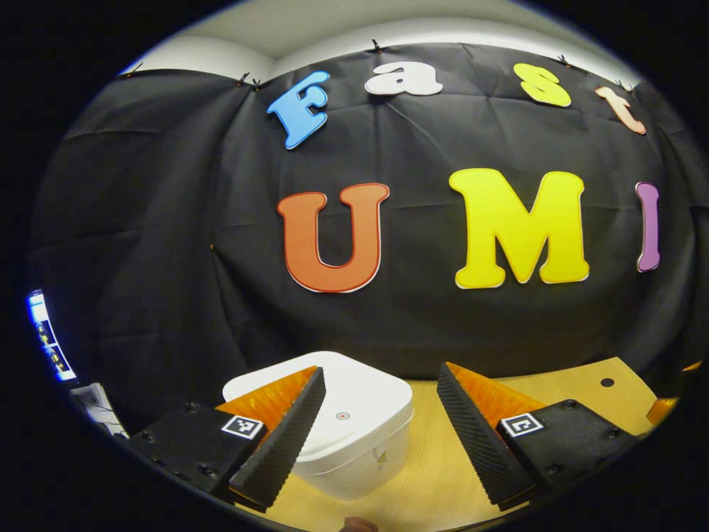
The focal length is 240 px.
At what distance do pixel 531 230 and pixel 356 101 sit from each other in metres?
0.626

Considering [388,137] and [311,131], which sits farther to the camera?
[311,131]

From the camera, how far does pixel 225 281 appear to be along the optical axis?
685mm

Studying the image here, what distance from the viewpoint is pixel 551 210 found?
0.378 meters

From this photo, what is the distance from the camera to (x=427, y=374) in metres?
0.546

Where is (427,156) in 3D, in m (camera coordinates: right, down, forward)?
(0.163, -0.297, 0.484)

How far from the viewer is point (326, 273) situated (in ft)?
1.879

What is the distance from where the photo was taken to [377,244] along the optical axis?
0.531 meters

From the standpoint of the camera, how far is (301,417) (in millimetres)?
92

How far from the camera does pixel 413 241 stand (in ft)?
1.642

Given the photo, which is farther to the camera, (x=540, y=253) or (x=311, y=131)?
(x=311, y=131)

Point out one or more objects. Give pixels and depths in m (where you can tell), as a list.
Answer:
- white desktop garbage bin (346, 431): 0.171 m
- wooden worktop (433, 473)
- black cloth wall (159, 244)

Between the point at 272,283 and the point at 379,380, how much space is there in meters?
0.458

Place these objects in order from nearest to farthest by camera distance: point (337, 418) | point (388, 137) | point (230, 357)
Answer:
point (337, 418) → point (388, 137) → point (230, 357)

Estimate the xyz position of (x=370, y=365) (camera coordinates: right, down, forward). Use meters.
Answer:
(0.036, 0.301, 0.580)

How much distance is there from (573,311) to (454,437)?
0.438 m

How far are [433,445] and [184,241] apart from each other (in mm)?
906

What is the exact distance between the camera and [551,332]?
1.313 ft
